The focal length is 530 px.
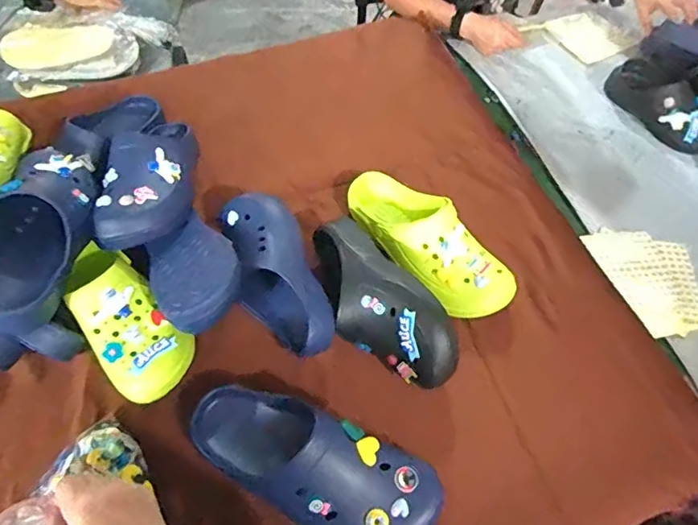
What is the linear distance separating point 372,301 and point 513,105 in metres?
0.71

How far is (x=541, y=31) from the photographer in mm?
1316

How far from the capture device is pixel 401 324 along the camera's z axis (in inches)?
25.48

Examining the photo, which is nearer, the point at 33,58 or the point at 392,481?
the point at 392,481

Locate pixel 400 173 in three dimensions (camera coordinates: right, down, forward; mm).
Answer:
(88, -154, 911)

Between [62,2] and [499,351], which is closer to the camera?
[499,351]

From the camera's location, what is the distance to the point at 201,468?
65.5 cm

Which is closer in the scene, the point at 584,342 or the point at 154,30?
the point at 584,342

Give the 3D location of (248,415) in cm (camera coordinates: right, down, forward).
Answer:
(-12.5, 19.1, 65.7)

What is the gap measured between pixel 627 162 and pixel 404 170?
1.669 feet

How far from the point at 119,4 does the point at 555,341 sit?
4.495ft

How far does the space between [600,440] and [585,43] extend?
3.389 ft

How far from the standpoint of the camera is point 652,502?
633 mm

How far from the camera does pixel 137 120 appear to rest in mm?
903

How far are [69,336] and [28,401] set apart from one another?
0.340 feet

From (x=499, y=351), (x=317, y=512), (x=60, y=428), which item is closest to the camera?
(x=317, y=512)

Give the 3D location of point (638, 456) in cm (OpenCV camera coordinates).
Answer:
(35.9, 24.0, 65.3)

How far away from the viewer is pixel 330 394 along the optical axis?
720 mm

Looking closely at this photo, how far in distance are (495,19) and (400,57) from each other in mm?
362

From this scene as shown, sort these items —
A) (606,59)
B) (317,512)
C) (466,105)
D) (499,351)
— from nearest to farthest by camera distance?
(317,512)
(499,351)
(466,105)
(606,59)

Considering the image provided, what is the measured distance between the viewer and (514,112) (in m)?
1.15

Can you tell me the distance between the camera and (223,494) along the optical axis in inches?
25.24

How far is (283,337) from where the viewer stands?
0.72 m
